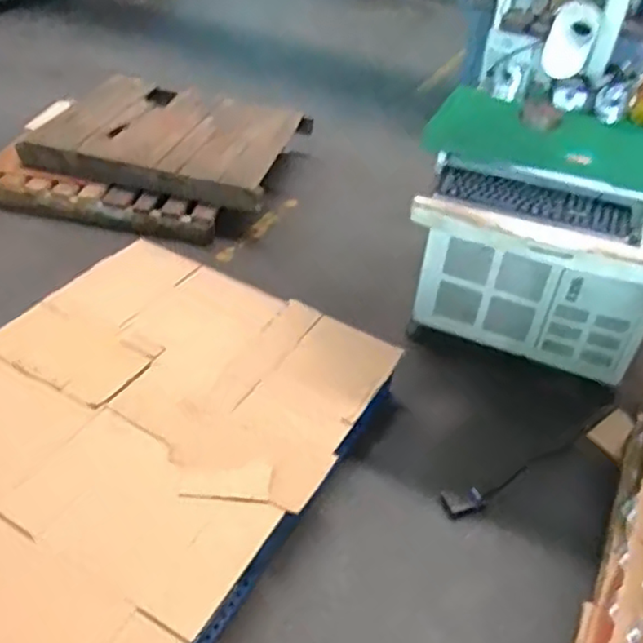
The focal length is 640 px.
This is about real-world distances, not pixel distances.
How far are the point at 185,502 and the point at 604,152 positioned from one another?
4.406ft

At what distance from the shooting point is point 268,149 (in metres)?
2.622

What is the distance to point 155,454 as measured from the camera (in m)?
1.578

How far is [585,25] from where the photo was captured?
5.677ft

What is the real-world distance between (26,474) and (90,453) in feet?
0.490

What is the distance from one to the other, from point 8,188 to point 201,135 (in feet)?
2.706

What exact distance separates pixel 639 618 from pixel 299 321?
46.20 inches

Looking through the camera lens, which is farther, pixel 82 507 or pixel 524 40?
pixel 524 40

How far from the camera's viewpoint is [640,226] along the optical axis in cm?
144.4

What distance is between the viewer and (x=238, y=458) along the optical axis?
155.4cm

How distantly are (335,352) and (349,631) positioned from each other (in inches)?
29.20

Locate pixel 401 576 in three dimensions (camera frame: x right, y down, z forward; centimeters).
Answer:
(18.7, 59.5, 149.7)

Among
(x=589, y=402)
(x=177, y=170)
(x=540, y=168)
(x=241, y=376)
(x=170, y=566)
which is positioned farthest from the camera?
(x=177, y=170)

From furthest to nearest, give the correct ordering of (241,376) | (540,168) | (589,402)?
(589,402) > (241,376) > (540,168)

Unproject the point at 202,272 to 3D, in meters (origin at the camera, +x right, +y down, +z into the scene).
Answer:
(-0.398, -0.163, 2.128)

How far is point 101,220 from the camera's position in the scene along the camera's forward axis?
255.5 cm

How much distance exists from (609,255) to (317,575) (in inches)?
39.39

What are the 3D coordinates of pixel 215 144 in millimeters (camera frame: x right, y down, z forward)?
(-457, -767, 2730)

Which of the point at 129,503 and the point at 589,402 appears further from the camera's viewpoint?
the point at 589,402

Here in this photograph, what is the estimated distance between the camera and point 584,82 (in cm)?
175.6

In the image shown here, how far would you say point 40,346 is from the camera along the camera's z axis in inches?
69.45

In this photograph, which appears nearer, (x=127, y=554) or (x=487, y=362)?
(x=127, y=554)

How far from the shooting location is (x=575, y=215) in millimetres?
1473
